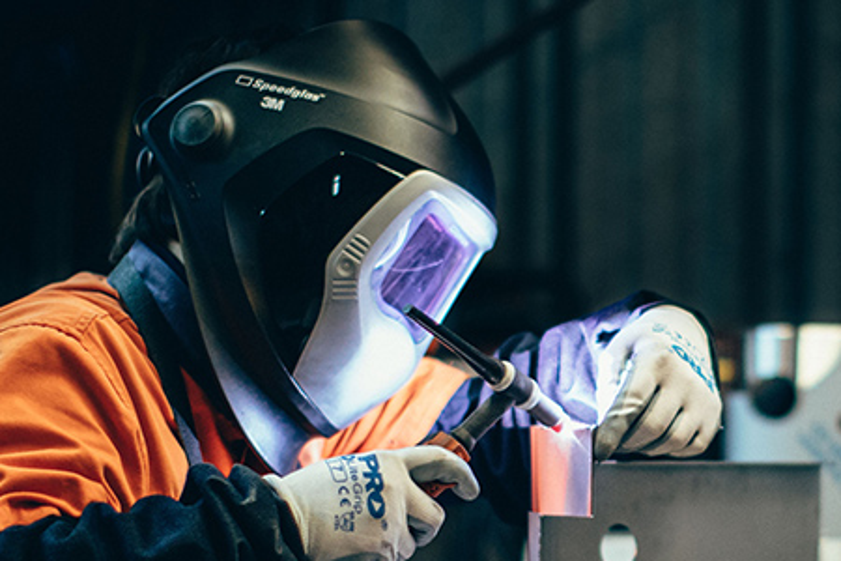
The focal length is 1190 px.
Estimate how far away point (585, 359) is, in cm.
93.3
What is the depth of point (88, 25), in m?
1.139
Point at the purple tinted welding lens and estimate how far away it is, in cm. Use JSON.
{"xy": [427, 268], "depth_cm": 88.9}
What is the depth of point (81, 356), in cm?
74.8
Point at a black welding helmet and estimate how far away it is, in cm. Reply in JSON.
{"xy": [320, 219], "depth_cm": 83.7}
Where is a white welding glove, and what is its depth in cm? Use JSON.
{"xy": [656, 388], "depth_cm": 82.2}
